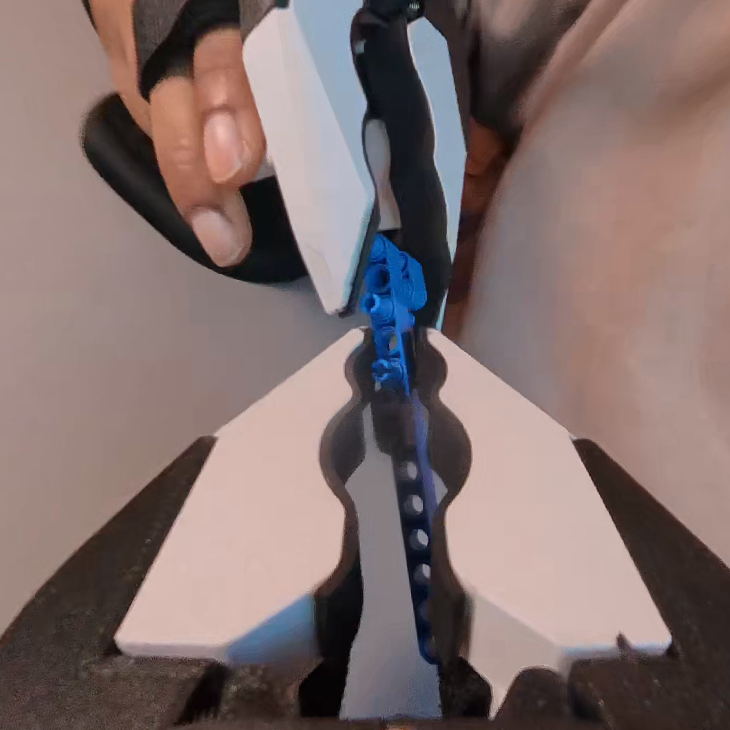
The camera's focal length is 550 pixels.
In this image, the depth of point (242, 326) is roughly 24.3 cm.
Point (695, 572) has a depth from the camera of 6.9 cm.
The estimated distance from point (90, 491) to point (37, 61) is 23.8 cm.
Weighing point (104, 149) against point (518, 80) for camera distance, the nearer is point (104, 149).
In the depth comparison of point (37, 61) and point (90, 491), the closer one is point (90, 491).
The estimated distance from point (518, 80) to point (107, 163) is 23.2 cm.
